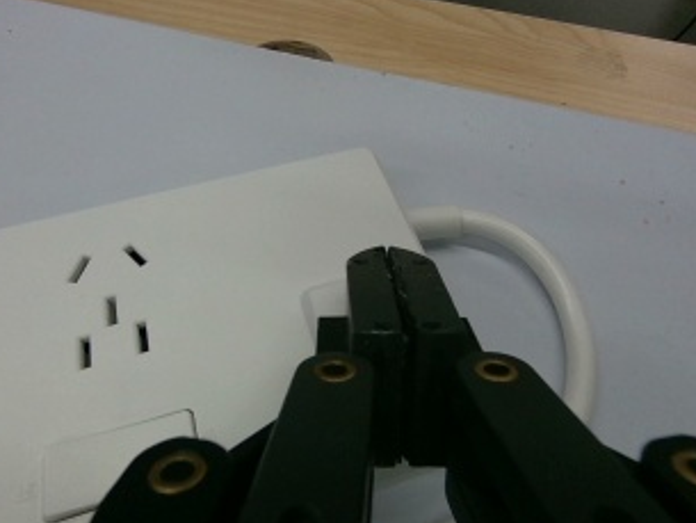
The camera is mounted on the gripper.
In this image, which is closer: point (x=395, y=81) or the point @ (x=92, y=318)?
The point @ (x=92, y=318)

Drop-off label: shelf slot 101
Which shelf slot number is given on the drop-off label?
Slot 101

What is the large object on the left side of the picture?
It is a white power strip with socket holes.

Tell me the distance from the viewpoint to the point @ (x=327, y=298). Report lengths in cm. Roughly is fine. Write numbers in words.
Twelve centimetres

Quick check: how far is the point @ (x=327, y=298) from point (x=405, y=505) (cm)? Roughly is fine. Write numbers in words.
Five centimetres

Say the depth of point (x=363, y=279). Report lengths in cm. Roughly is fine. Write numbers in words.
Nine centimetres

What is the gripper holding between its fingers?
Nothing, the fingers are closed

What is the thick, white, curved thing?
It is a power cable.

